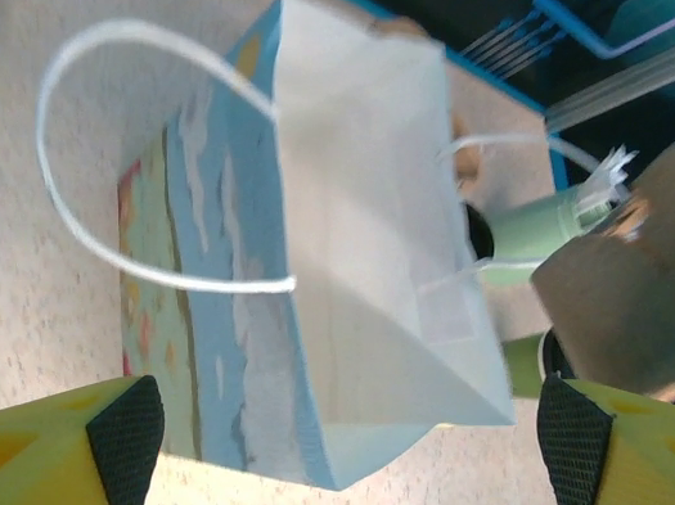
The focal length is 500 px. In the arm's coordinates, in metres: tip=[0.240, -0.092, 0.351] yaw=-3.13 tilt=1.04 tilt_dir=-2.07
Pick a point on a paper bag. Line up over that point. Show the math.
Paper bag: pixel (310, 386)
Going straight down, the gripper lands at: (35, 410)
Offset right in the image: about 0.046 m
Offset up in the image: about 0.008 m
Image right, in the arm's axes = (cos(yaw), sin(yaw)) = (cos(-3.13), sin(-3.13)) = (-1.000, -0.012)
Image up, in the arm's axes = (-sin(yaw), cos(yaw)) = (0.012, -1.000)
Move = offset right * image right + offset up * image up = 0.046 * (-1.000, -0.012) + 0.008 * (0.012, -1.000) = (-0.046, -0.009) m
Goal = tip + move = (0.240, -0.092) + (-0.046, -0.009) = (0.194, -0.101) m
Distance to move = sqrt((-0.046)^2 + (-0.009)^2) = 0.047 m
Lined up before moving (within 0.02 m)? 0.047 >= 0.02, so no
